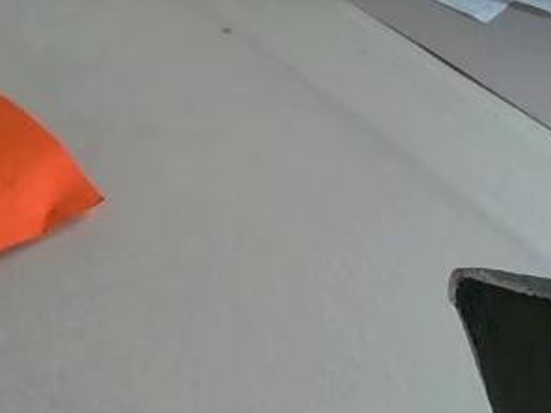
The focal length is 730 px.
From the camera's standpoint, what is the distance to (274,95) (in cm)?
25.8

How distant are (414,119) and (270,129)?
0.05m

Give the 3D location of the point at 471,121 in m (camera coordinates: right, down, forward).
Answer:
(0.070, -0.030, 0.274)

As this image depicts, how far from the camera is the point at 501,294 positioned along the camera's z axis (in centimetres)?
9.7

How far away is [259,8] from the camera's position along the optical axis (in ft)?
0.97

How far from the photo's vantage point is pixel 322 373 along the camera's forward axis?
18.7 cm

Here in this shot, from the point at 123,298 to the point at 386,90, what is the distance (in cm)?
13.6

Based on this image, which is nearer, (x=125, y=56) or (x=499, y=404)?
(x=499, y=404)

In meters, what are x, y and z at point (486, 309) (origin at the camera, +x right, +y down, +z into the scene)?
(0.028, 0.014, 0.101)

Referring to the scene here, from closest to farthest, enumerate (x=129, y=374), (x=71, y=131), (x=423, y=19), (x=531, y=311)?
(x=531, y=311)
(x=129, y=374)
(x=71, y=131)
(x=423, y=19)

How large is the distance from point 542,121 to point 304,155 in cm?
10.2

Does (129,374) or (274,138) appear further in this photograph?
(274,138)

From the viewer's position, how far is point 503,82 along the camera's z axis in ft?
0.98

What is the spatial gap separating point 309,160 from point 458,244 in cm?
5.2

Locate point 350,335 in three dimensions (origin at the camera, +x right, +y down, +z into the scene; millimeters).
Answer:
(19, 34, 197)

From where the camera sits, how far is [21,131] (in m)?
0.22

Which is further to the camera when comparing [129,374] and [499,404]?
[129,374]

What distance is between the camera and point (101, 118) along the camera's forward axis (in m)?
0.23

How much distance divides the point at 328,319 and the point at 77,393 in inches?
2.73

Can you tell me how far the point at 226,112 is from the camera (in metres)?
0.25

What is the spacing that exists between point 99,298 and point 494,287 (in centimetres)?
11.4

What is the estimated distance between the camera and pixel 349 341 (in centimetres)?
19.5

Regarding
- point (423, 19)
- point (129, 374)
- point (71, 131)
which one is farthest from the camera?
point (423, 19)
